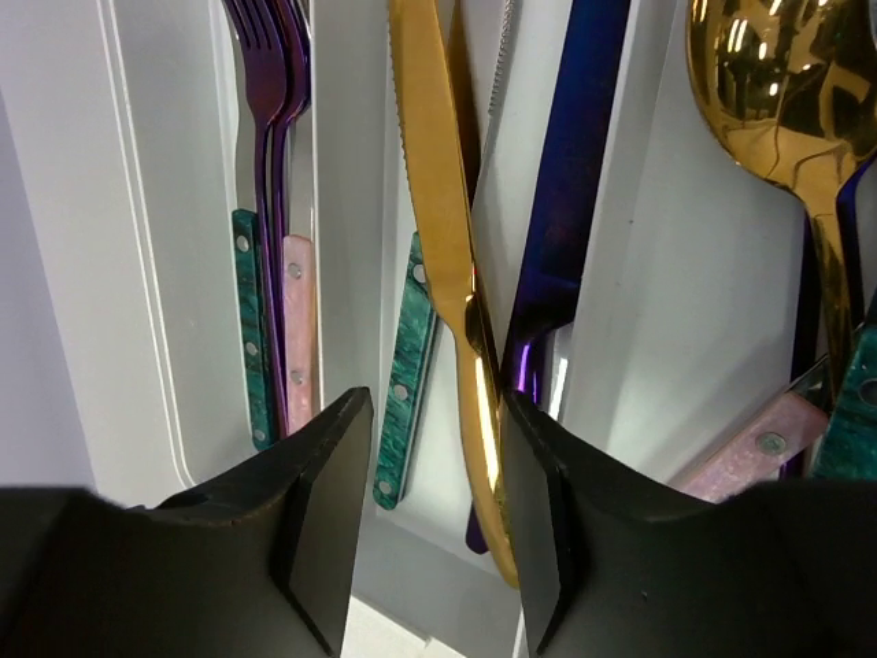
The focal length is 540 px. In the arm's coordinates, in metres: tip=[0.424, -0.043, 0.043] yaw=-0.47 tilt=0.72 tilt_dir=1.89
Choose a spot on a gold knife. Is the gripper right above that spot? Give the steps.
Gold knife: at (425, 96)
Going straight down, the gripper lands at: (472, 371)
Error right in the picture ≈ -0.016 m
Error up in the picture ≈ 0.078 m
Picture right, in the arm's axes = (cos(yaw), sin(yaw)) = (cos(-0.47), sin(-0.47)) = (0.892, -0.453)
Picture up, in the arm's axes = (-sin(yaw), cos(yaw)) = (0.453, 0.892)
Move = error right · picture right + error up · picture up = -0.016 · (0.892, -0.453) + 0.078 · (0.453, 0.892) = (0.021, 0.077) m
Target = tip + move = (0.424, -0.043) + (0.021, 0.077) = (0.445, 0.034) m
Length of the move = √(0.021² + 0.077²) = 0.080 m
Lined up (within 0.02 m)? 0.080 ≥ 0.02, so no
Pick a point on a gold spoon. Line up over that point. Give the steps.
Gold spoon: at (781, 69)
Going straight down, the gripper lands at: (472, 371)
Error right in the picture ≈ 0.067 m
Error up in the picture ≈ 0.080 m
Picture right, in the arm's axes = (cos(yaw), sin(yaw)) = (cos(-0.47), sin(-0.47)) = (0.892, -0.453)
Picture up, in the arm's axes = (-sin(yaw), cos(yaw)) = (0.453, 0.892)
Move = error right · picture right + error up · picture up = 0.067 · (0.892, -0.453) + 0.080 · (0.453, 0.892) = (0.096, 0.041) m
Target = tip + move = (0.424, -0.043) + (0.096, 0.041) = (0.520, -0.002) m
Length of the move = √(0.096² + 0.041²) = 0.104 m
Lined up to begin with (within 0.02 m)? 0.104 ≥ 0.02, so no
